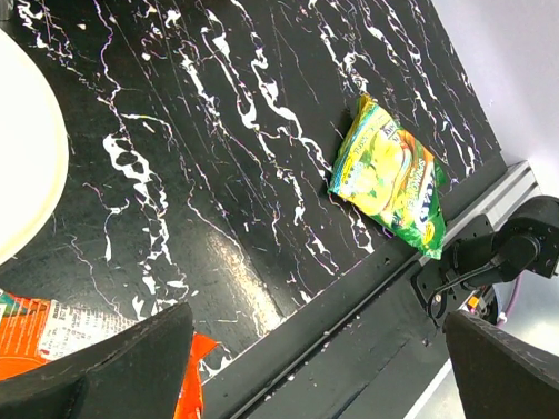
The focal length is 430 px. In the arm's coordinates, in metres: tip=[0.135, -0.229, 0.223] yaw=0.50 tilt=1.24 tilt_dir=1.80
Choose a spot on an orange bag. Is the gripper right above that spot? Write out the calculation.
Orange bag: pixel (18, 332)
Where the gripper would land: (144, 348)
Offset right in the image ≈ -0.079 m
Offset up in the image ≈ 0.002 m
Image right, in the arm's axes = (cos(yaw), sin(yaw)) = (cos(0.50), sin(0.50)) = (0.878, 0.479)
Image up, in the arm's axes = (-sin(yaw), cos(yaw)) = (-0.479, 0.878)
Move = offset right * image right + offset up * image up = -0.079 * (0.878, 0.479) + 0.002 * (-0.479, 0.878) = (-0.070, -0.036) m
Target = tip + move = (0.135, -0.229) + (-0.070, -0.036) = (0.065, -0.265) m
Length of the move = sqrt((-0.070)^2 + (-0.036)^2) = 0.079 m
Lined up (within 0.02 m)? 0.079 >= 0.02, so no
